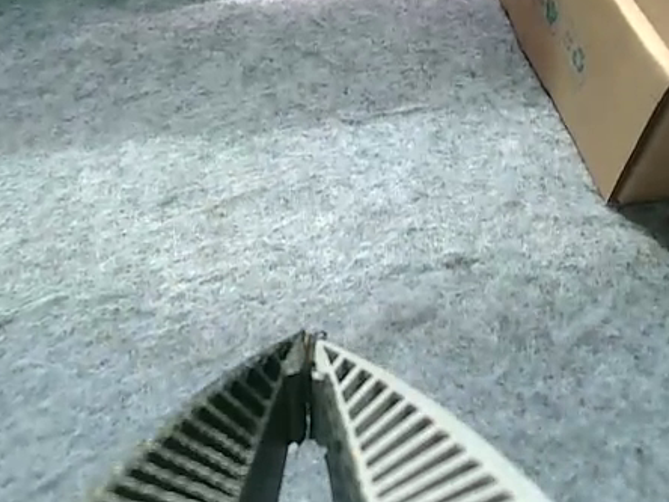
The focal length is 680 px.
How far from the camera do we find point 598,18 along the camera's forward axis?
0.616ft

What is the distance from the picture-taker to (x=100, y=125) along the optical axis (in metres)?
0.230

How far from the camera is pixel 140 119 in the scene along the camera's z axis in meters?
0.231

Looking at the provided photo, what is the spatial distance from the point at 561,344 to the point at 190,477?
11.8cm

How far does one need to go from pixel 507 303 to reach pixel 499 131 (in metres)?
0.065

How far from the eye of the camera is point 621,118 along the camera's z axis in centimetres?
18.6

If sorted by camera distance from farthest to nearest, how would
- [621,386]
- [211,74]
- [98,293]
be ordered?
[211,74] > [98,293] > [621,386]

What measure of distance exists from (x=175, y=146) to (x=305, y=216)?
0.052 meters

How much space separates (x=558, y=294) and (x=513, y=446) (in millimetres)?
46

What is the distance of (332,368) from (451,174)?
4.36 inches

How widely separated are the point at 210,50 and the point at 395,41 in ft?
0.223

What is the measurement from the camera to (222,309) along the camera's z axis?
0.190 meters

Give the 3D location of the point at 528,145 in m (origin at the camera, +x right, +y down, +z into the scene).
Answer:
(0.063, -0.034, 0.219)

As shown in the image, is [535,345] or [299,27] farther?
[299,27]

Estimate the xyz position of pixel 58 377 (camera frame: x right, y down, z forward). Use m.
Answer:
(-0.072, 0.033, 0.180)

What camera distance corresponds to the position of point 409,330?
0.603 ft

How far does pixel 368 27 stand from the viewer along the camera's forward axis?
25.3 cm

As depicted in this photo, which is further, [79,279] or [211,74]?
[211,74]

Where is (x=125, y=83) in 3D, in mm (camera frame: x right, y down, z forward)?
(-73, -59, 241)

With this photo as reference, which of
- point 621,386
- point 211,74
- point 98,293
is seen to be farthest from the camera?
point 211,74

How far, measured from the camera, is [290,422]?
121 mm

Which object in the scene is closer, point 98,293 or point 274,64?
point 98,293

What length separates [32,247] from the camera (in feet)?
0.667
